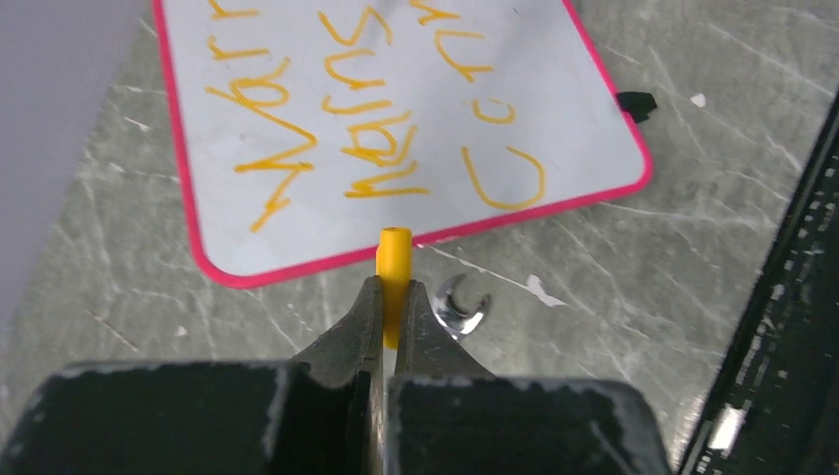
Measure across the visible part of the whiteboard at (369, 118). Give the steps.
Actual span ≈ 27.7 cm
Opposite edges: (175, 147), (611, 84)
Apparent span = sqrt((611 - 175)^2 + (147 - 84)^2) = 441 px
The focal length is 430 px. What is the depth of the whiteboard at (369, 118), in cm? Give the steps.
Distance = focal length * actual span / apparent span = 430 * 27.7 / 441 = 27.0 cm
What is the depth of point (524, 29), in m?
0.298
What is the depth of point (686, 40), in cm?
31.2
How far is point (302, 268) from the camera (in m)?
0.214
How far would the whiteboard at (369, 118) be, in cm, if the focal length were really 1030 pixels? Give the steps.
Distance = focal length * actual span / apparent span = 1030 * 27.7 / 441 = 64.7 cm
